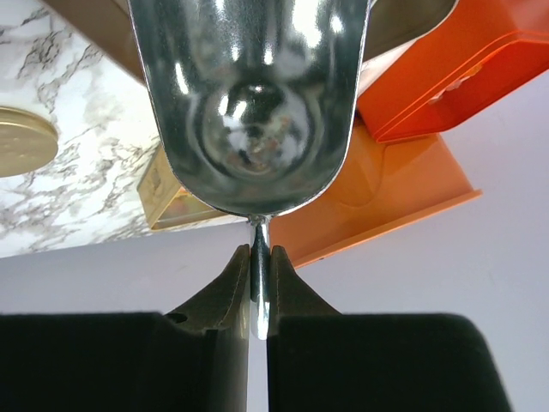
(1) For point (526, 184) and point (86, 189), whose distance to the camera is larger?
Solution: Point (526, 184).
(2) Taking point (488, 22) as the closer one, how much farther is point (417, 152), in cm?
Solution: 18.1cm.
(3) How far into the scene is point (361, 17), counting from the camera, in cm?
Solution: 9.9cm.
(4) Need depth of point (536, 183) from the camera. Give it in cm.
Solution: 58.5cm.
